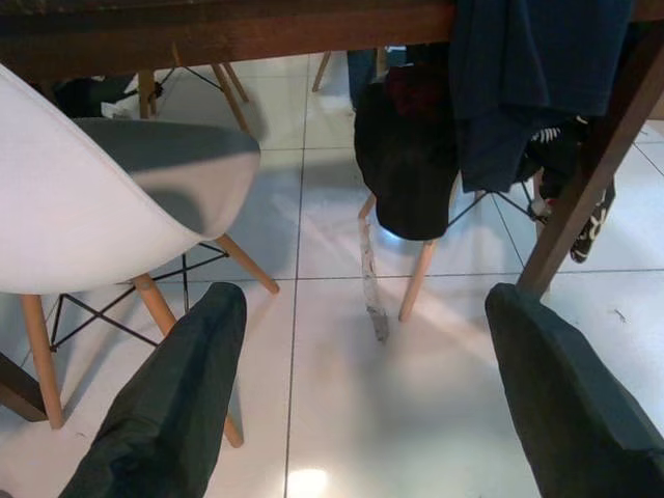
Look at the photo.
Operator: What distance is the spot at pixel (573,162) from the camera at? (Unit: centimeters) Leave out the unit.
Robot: 61.4
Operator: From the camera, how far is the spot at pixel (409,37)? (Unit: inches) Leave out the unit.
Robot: 15.7
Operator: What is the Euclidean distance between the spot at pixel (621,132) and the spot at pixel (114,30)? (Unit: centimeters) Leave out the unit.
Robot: 59.1
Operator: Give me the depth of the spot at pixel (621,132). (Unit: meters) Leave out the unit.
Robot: 0.550
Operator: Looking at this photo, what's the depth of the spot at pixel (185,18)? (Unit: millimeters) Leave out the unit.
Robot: 340
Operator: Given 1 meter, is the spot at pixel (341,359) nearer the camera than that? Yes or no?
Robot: Yes
